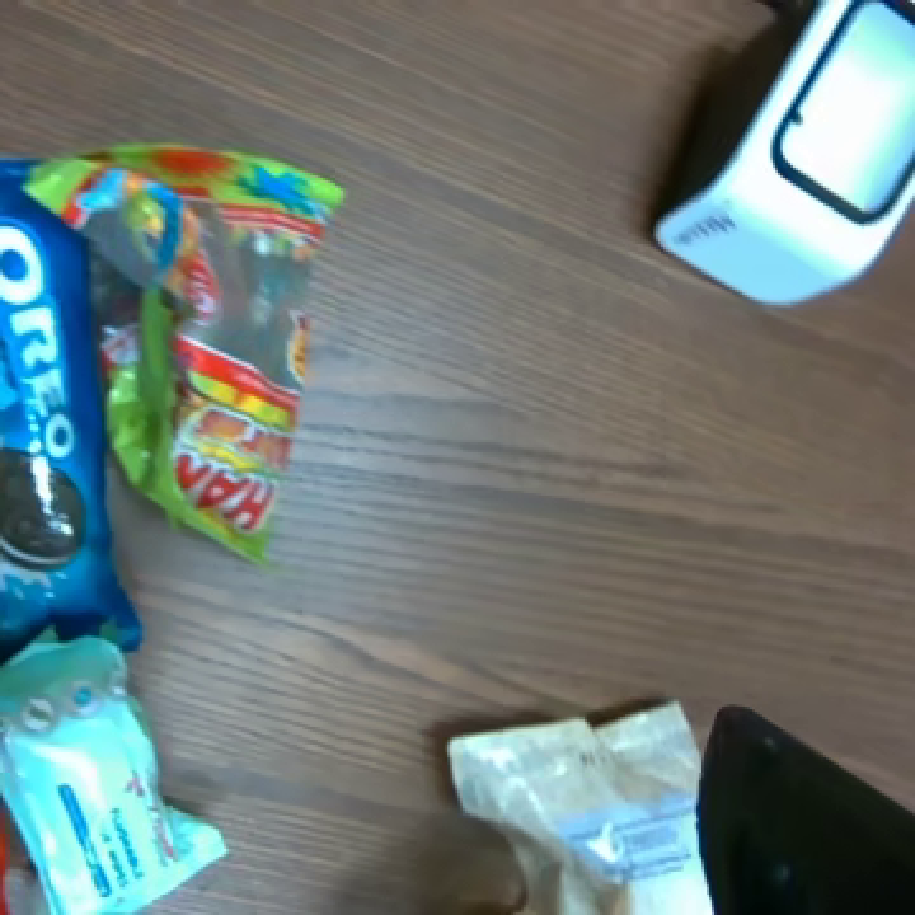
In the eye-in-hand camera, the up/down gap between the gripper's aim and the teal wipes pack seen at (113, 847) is 0.189 m down.
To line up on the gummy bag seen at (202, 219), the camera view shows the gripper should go up.
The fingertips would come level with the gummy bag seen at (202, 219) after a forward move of 0.229 m.
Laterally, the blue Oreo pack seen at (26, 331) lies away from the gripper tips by 0.114 m left.
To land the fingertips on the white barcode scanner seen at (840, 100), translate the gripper 0.221 m right, 0.055 m up and 0.324 m forward.
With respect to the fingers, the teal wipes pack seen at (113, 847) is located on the left.
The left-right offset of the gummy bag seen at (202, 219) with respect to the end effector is 0.048 m left.
